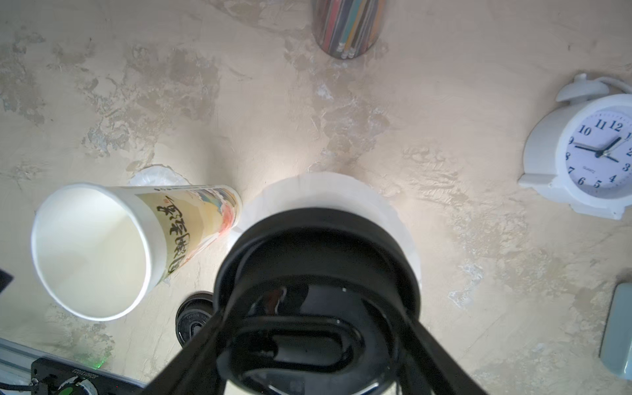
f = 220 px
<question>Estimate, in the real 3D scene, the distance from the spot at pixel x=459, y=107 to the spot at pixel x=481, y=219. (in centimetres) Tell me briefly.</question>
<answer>The spot at pixel x=459, y=107 and the spot at pixel x=481, y=219 are 13.2 cm apart.</answer>
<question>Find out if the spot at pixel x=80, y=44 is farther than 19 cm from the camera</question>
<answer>Yes</answer>
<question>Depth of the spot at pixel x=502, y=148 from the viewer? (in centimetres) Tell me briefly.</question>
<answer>In camera coordinates, the spot at pixel x=502, y=148 has a depth of 26.6 cm.</answer>
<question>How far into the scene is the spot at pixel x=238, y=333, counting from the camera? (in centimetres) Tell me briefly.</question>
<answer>From where the picture was taken, the spot at pixel x=238, y=333 is about 7.4 cm away.</answer>
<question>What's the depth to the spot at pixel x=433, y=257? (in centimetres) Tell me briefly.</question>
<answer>The camera sees the spot at pixel x=433, y=257 at a depth of 28.9 cm.</answer>
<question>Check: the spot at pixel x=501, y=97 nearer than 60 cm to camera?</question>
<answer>Yes</answer>
